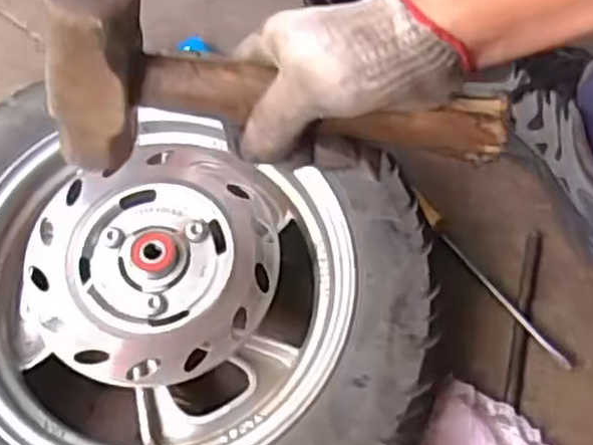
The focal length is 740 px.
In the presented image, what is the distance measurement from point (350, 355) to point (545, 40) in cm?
23.5

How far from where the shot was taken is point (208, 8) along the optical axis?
2.480 ft

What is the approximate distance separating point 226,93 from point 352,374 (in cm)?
20.1

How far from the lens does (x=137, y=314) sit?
48.9 centimetres

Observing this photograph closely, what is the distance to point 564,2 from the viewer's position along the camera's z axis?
34.4 cm

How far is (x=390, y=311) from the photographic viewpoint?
0.507 meters

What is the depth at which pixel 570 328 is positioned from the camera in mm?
618

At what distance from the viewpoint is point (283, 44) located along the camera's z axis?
376mm

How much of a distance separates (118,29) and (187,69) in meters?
0.050

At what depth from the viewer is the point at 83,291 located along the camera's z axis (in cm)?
49.4

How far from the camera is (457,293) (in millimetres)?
612

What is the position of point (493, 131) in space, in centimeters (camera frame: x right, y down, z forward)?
(10.5, -5.1, 40.1)

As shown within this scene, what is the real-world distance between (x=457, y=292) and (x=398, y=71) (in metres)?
0.295

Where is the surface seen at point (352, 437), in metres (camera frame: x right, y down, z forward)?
(0.032, 0.123, 0.468)

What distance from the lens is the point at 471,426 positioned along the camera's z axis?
56.6 cm

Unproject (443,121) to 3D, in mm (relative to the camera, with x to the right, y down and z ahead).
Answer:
(79, -56, 400)
